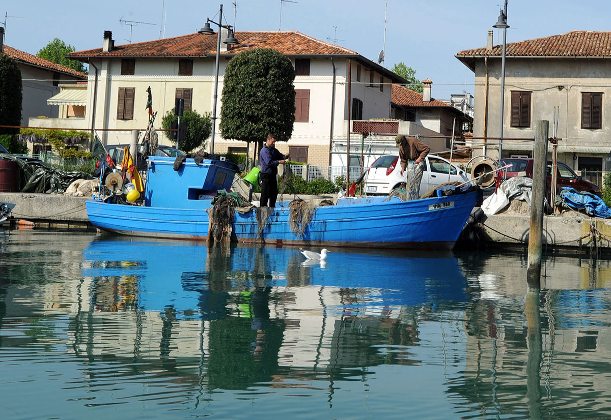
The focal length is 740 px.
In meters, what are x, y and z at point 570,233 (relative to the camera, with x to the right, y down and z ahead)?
(6.41, 0.56, 18.02)

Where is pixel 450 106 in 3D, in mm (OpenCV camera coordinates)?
(10123, -7241, 51969)

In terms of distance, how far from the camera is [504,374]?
609 cm

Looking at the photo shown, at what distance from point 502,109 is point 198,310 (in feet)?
83.2

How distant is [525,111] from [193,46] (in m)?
18.8

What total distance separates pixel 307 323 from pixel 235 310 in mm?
1123

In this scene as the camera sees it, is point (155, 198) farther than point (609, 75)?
No

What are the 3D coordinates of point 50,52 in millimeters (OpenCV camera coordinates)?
(-24828, -15323, 72312)

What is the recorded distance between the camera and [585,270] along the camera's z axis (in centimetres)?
1450

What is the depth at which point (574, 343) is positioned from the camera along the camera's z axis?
24.0 feet

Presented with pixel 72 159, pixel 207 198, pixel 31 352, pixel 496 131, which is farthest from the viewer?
pixel 496 131

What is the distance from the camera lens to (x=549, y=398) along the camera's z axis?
5.47m

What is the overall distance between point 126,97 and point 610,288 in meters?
35.0

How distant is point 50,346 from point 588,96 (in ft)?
107

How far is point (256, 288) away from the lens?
10656mm

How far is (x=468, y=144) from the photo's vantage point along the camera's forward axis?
41938 millimetres

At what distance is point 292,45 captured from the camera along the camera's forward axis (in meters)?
40.3

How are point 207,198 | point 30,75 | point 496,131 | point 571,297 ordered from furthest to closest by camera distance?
point 30,75 → point 496,131 → point 207,198 → point 571,297

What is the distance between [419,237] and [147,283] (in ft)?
26.1

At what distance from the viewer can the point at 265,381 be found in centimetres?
575

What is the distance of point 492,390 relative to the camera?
223 inches

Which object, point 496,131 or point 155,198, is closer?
point 155,198

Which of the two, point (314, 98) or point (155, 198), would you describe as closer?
point (155, 198)
